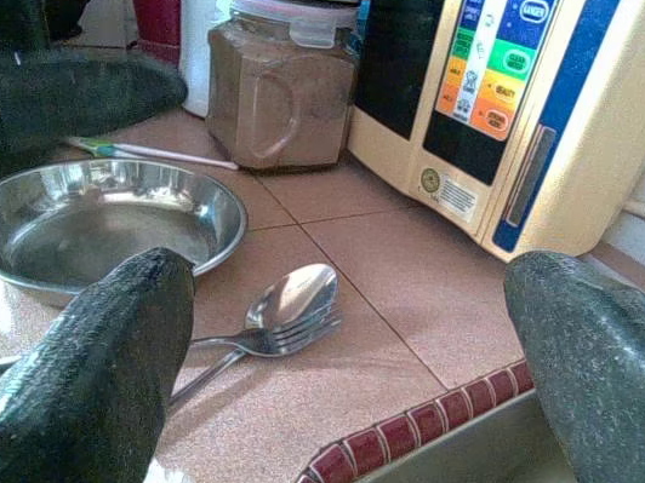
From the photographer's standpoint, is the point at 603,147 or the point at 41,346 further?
the point at 603,147

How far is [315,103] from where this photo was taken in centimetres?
41.9

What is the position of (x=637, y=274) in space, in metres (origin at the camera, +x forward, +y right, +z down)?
(0.402, 0.267, 0.028)

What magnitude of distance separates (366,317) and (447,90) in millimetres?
177

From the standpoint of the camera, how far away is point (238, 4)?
391mm

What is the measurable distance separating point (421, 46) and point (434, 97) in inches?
1.62

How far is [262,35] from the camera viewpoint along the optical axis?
15.36 inches

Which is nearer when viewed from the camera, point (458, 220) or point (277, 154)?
point (458, 220)

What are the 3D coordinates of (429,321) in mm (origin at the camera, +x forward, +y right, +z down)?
(311, 69, 52)

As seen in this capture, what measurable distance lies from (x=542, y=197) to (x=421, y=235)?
0.366 feet

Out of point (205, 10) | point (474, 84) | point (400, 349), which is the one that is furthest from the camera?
point (205, 10)

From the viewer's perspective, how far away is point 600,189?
32.1cm

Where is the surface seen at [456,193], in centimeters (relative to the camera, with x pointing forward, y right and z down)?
(36.2, 10.1, -3.7)

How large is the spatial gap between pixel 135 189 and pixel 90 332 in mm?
324

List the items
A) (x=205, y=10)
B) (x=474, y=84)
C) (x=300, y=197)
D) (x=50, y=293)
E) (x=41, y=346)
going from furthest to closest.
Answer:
(x=205, y=10), (x=300, y=197), (x=474, y=84), (x=50, y=293), (x=41, y=346)

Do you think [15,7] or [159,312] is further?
[15,7]

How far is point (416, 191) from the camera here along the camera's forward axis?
0.399m

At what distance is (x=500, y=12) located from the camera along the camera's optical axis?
30.5 cm

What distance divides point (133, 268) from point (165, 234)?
10.61 inches

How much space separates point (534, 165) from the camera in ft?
1.007

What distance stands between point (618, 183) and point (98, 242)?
14.09 inches

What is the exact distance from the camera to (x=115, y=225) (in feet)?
1.112

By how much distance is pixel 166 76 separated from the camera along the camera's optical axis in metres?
0.195
